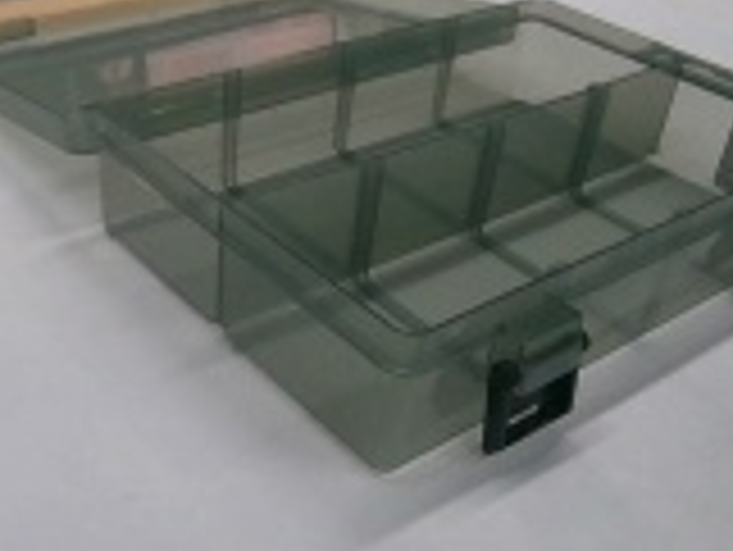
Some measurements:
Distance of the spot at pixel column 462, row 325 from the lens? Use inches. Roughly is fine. The camera is 9in from the spot at pixel column 462, row 325.
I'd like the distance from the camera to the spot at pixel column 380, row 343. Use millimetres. Approximately 211mm.
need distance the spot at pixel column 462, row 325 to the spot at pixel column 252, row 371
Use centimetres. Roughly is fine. roughly 6cm
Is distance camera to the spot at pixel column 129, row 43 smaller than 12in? No.
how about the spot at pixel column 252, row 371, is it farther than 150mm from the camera Yes.
